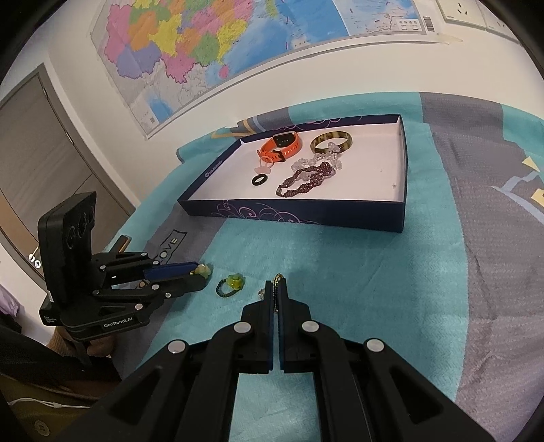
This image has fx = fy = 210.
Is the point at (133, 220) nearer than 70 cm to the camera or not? yes
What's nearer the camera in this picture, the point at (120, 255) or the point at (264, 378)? point at (264, 378)
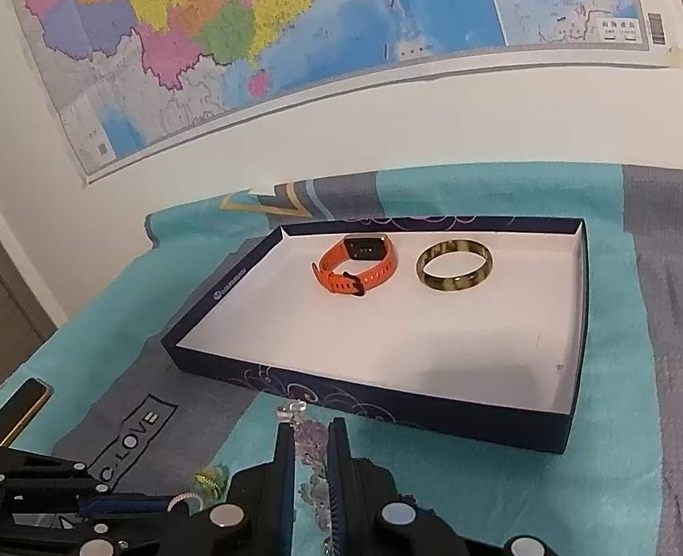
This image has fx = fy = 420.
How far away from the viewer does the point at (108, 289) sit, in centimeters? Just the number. 55.4
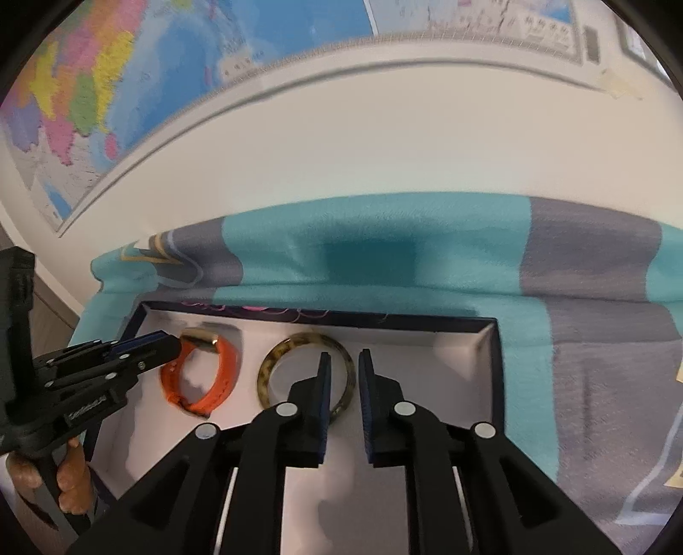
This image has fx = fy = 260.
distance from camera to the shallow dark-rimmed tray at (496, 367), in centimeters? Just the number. 10.6
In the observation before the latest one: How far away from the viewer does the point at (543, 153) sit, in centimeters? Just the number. 35.8
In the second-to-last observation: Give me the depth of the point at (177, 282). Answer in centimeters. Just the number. 48.6
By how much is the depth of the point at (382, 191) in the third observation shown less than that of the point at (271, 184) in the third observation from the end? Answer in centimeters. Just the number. 8.7
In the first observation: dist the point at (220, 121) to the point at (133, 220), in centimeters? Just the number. 33.9
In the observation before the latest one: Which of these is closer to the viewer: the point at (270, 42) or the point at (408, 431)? point at (408, 431)
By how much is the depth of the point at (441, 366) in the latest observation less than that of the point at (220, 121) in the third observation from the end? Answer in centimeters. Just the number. 33.8
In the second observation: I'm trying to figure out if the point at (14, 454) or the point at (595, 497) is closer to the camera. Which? point at (595, 497)
